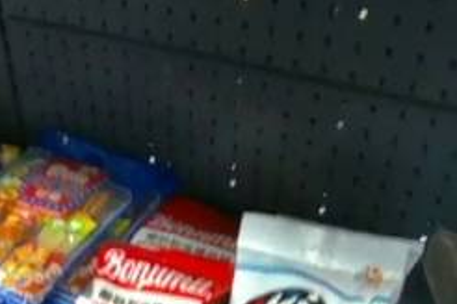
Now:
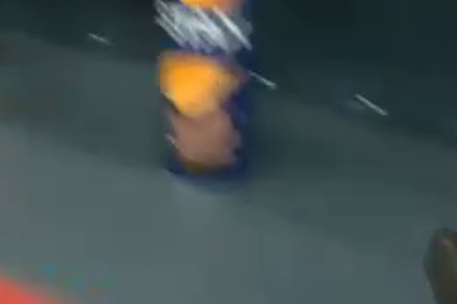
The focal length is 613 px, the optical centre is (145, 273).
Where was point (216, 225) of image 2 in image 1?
out of view
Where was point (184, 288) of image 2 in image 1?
out of view
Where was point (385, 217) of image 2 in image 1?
out of view
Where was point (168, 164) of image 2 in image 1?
out of view
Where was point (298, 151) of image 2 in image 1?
out of view
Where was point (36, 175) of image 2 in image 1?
out of view
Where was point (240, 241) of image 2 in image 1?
out of view
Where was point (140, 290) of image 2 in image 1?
out of view
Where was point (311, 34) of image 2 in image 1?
out of view
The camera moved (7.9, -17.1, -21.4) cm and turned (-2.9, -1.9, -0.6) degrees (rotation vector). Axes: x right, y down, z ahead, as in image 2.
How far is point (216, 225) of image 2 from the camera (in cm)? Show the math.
Same point in image 1: out of view, so can't triangulate
Estimated depth ≈ 40.8 cm
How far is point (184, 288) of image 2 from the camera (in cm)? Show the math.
Same point in image 1: out of view, so can't triangulate
Estimated depth ≈ 36.8 cm
